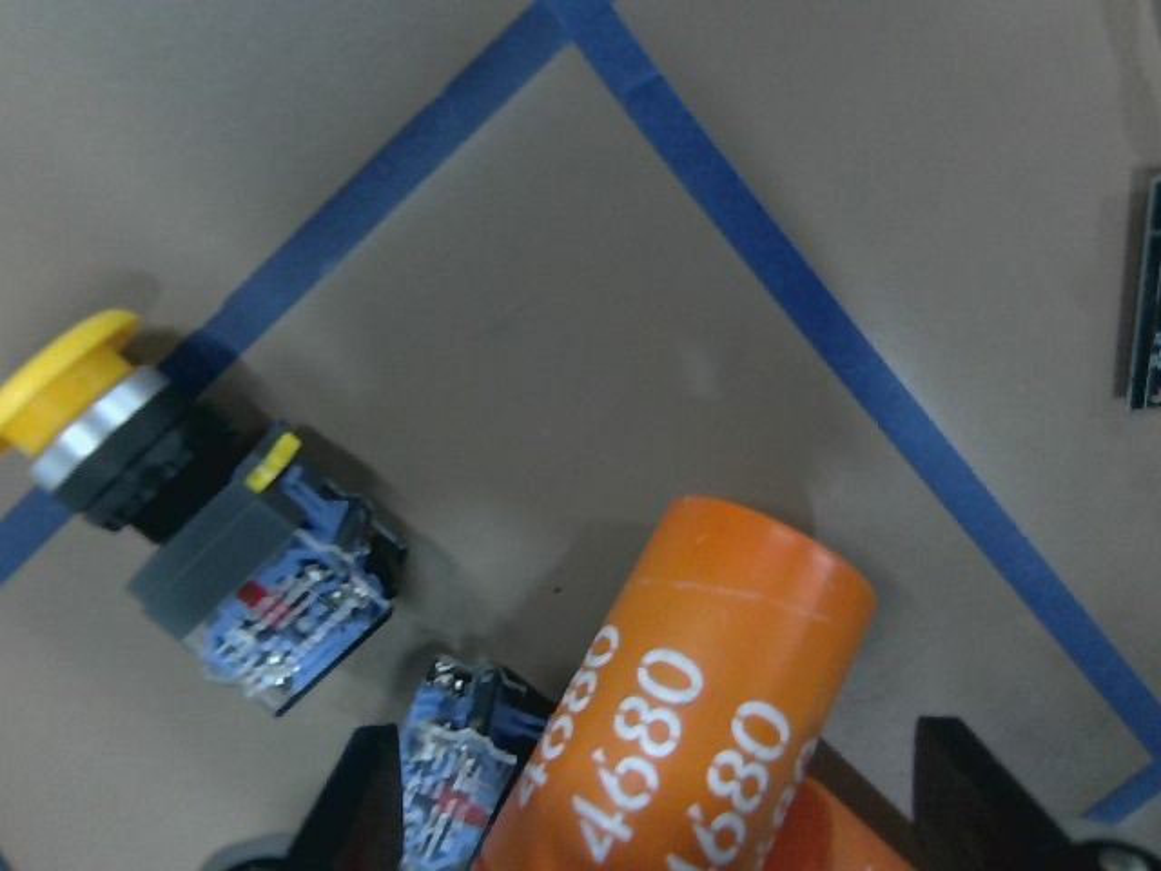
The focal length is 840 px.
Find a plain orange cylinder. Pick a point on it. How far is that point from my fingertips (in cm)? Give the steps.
Where the fingertips would meet: at (650, 740), depth ≈ 16.0 cm
Plain orange cylinder: at (672, 757), depth ≈ 14.2 cm
Forward = object depth − fingertip depth = 14.2 − 16.0 = -1.8 cm
Right of the fingertips ≈ 0.2 cm
Down from the fingertips ≈ -0.4 cm
Distance = √(forward² + right² + down²) = √((-1.8)² + 0.2² + (-0.4)²) = 1.9 cm
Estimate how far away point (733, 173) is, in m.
0.172
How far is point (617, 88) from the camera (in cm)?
16.6
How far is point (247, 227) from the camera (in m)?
0.168
